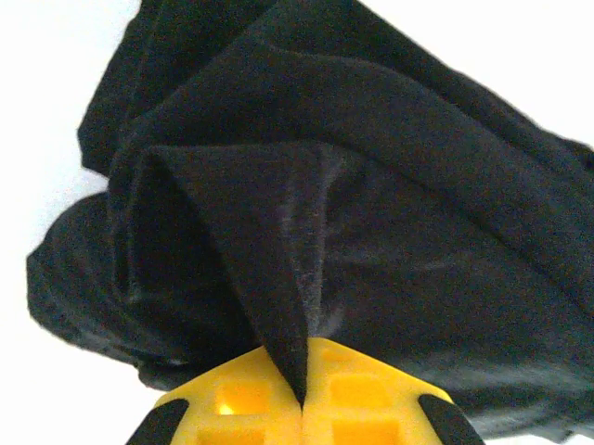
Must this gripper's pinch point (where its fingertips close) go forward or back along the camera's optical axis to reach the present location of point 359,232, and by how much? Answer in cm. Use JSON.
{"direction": "forward", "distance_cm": 4.1}

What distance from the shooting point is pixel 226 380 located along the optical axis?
0.230ft

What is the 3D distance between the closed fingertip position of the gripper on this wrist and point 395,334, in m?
0.057

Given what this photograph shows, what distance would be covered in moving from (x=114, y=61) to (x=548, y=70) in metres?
0.248

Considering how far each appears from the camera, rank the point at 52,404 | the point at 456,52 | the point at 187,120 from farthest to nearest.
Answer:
1. the point at 456,52
2. the point at 52,404
3. the point at 187,120

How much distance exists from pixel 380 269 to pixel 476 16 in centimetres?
16.2

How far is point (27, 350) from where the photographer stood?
152mm

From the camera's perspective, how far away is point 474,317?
0.453 feet

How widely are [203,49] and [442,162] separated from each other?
0.099 metres

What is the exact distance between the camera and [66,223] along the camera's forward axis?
136mm

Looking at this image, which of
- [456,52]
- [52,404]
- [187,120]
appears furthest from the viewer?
[456,52]

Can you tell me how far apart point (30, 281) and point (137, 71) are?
90 mm

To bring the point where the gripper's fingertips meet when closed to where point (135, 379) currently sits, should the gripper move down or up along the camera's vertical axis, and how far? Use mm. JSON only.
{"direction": "down", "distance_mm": 39}

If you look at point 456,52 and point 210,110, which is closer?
point 210,110

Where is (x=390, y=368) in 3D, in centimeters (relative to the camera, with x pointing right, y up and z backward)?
(1.9, -2.9, -7.3)

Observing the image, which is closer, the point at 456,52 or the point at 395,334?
the point at 395,334

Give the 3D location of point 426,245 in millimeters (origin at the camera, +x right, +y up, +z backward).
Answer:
(49, -9, -137)

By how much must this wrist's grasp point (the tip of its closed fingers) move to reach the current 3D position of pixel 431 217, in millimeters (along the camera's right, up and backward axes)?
(49, 37, -43)

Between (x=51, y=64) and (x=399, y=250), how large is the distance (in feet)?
0.494

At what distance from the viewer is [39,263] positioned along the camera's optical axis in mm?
134

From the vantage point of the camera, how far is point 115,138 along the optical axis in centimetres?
14.0

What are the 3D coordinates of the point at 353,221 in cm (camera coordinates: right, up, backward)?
(2.0, 0.0, -13.4)

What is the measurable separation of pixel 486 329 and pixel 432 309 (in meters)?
0.022

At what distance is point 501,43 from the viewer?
8.31 inches

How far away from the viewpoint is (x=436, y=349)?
5.41 inches

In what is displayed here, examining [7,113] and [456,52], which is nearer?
[7,113]

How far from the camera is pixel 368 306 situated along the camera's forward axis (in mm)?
138
